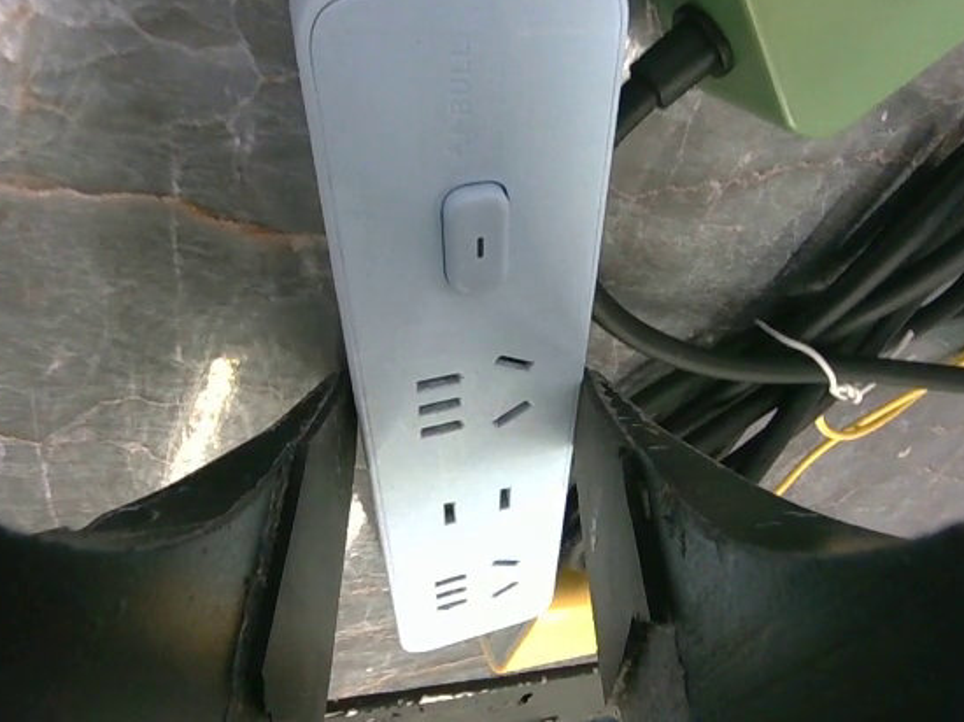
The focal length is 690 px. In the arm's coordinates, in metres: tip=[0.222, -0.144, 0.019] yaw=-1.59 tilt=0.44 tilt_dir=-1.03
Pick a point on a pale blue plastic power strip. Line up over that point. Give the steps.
Pale blue plastic power strip: at (461, 146)
Spot straight below the gripper: (466, 389)
Offset right in the image ≈ -0.006 m
Offset up in the image ≈ 0.065 m
Image right, in the arm's axes = (cos(yaw), sin(yaw)) = (cos(-1.59), sin(-1.59)) = (-0.019, -1.000)
Image up, in the arm's axes = (-sin(yaw), cos(yaw)) = (1.000, -0.019)
Move = offset right · image right + offset up · image up = -0.006 · (-0.019, -1.000) + 0.065 · (1.000, -0.019) = (0.065, 0.005) m
Goal = tip + move = (0.222, -0.144) + (0.065, 0.005) = (0.287, -0.139) m
Length of the move = √(0.065² + 0.005²) = 0.065 m
Lined up before moving (within 0.02 m)? 0.065 ≥ 0.02, so no
